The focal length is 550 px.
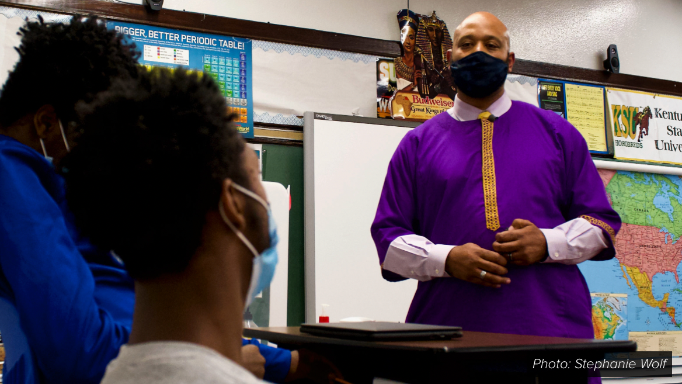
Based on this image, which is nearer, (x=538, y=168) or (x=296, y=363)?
(x=296, y=363)

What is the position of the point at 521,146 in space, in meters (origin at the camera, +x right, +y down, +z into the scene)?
(0.48, -0.12, 1.49)

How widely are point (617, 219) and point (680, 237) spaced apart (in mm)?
2853

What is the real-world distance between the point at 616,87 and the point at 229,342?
384 cm

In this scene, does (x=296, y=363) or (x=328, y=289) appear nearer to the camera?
(x=296, y=363)

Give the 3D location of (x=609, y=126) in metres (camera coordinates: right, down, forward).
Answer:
(1.80, -0.44, 3.71)

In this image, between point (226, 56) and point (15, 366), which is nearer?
point (15, 366)

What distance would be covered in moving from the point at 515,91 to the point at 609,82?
2.57 ft

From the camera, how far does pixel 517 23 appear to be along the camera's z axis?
3654mm

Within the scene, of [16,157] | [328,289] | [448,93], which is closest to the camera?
[16,157]

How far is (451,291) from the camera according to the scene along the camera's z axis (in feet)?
4.46

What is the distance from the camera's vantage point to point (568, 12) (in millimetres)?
3799

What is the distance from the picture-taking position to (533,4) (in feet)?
12.2

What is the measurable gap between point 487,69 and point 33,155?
46.6 inches

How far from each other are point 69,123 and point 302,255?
195 cm

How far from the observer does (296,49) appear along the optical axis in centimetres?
308

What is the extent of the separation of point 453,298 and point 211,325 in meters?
0.82

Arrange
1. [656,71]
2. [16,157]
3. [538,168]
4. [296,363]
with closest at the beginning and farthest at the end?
[16,157] < [296,363] < [538,168] < [656,71]

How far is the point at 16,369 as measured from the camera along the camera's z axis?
0.98 m

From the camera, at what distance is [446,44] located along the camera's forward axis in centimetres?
339

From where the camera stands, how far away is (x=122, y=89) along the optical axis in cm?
69

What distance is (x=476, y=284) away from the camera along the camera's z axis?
134 cm

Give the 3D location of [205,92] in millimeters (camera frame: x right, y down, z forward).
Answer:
(-170, -126, 696)
